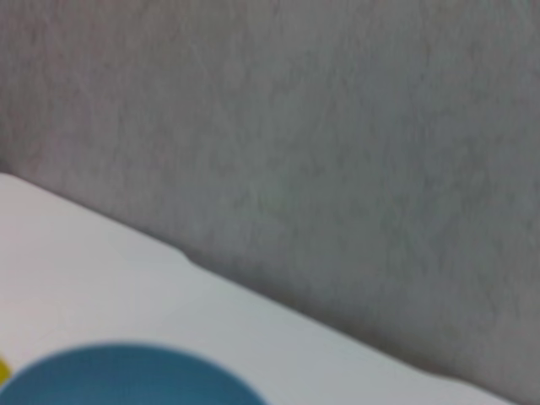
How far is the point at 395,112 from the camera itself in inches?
22.67

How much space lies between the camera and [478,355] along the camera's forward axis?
1.874 feet

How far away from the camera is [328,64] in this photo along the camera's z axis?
60.5 cm

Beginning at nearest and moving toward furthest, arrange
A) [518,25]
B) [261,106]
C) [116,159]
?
[518,25]
[261,106]
[116,159]

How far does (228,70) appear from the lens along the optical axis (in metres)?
0.672

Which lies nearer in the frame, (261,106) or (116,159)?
(261,106)

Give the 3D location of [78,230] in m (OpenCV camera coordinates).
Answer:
(-0.266, 0.036, 0.693)

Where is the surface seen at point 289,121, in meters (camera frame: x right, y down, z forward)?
(0.018, -0.103, 0.639)

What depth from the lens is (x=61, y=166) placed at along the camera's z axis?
0.857m

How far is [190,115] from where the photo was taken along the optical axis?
0.712 m

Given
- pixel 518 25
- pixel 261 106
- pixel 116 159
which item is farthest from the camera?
pixel 116 159

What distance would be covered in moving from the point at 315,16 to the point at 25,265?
0.427 meters

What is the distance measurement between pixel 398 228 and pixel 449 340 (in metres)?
0.138

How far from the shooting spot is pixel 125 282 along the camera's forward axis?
0.569 metres

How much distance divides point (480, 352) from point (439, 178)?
19.8 centimetres

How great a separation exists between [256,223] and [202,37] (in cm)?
25.8

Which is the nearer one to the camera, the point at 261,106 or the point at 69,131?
the point at 261,106

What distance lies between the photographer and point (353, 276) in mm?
629

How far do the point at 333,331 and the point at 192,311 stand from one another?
0.196 meters

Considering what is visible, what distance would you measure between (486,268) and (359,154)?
18.7cm

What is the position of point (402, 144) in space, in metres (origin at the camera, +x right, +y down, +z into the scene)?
(0.143, -0.067, 0.577)

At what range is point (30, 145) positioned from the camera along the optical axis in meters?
0.886
